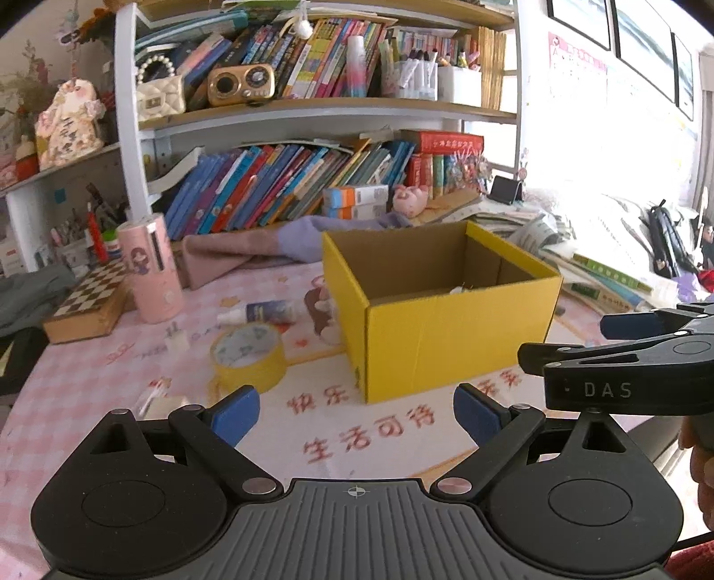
1. Give a pixel on a small bottle, and its distance along the optical axis in m. Don't guess: give 'N/A' if it isn't shown.
(267, 312), 0.450 m
2. Could you estimate how far the chessboard box is from the camera? I need it in m. Answer in a sentence. Don't guess: give 'N/A' if it isn't shown.
The picture puts the chessboard box at a depth of 0.436 m.
3. Tell me the distance from the camera to pixel (565, 64). I need it in m. Answer in a sentence.
In this image, the depth of pixel (565, 64) is roughly 0.938 m.
